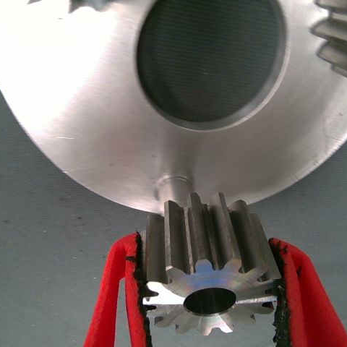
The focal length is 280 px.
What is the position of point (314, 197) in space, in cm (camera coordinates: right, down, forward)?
(7.6, 1.3, 15.0)

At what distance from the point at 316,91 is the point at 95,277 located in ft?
0.483

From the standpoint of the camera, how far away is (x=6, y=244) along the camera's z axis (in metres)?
0.142

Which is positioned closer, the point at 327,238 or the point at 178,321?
the point at 178,321

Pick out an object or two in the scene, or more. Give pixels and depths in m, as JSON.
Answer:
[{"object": "smaller gear", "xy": [209, 275], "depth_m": 0.073}, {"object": "small peg", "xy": [171, 186], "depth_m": 0.114}]

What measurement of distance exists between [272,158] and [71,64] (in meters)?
0.082

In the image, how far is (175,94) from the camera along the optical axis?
0.109m

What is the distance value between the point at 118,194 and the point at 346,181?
11.8 centimetres

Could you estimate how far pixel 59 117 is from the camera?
95mm

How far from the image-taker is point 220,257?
0.242 ft

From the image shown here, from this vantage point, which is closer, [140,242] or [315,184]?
[140,242]

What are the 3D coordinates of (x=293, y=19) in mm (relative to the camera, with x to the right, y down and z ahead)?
(40, -52, 94)

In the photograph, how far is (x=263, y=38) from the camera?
10.0 cm

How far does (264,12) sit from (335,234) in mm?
137

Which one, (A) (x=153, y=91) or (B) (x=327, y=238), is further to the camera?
(B) (x=327, y=238)

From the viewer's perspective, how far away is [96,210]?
13.7 cm

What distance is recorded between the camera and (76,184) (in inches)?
5.00

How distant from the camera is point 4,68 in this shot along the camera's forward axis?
0.274ft
